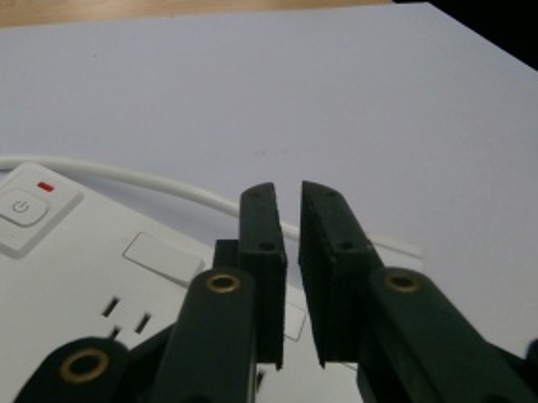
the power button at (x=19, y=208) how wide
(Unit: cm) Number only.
1.9
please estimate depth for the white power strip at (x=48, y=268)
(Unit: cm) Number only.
14.8
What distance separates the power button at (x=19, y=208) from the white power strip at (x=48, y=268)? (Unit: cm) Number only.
2.9
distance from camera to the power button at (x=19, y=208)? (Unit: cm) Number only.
15.9
